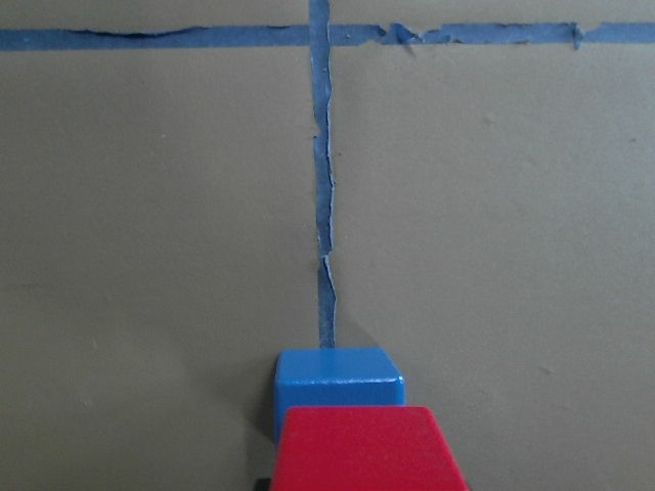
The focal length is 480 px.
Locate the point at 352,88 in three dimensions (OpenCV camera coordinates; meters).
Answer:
(0.012, -0.076, 0.225)

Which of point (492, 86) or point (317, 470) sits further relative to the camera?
point (492, 86)

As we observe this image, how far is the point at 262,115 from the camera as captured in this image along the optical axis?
0.223m

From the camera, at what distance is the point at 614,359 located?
236 millimetres

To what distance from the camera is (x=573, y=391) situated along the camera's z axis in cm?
23.5

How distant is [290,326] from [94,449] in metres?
0.108

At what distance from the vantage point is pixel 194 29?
22.0 cm

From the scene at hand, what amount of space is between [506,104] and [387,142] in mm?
61

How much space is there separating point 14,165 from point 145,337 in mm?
99

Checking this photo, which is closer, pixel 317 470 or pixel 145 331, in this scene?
pixel 317 470

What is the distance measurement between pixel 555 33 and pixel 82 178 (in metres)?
0.235

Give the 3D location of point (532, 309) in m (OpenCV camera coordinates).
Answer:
(0.100, 0.030, 0.233)

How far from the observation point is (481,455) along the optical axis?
233 mm

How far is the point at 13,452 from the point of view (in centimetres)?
22.1

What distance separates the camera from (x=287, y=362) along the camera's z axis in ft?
0.672

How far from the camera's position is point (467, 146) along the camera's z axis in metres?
0.229

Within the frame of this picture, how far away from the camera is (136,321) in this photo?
0.222 m

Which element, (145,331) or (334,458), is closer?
(334,458)

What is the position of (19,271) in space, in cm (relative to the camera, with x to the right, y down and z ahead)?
(-14.2, 1.1, 21.9)

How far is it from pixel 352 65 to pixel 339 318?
120 mm

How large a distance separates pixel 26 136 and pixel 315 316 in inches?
6.18
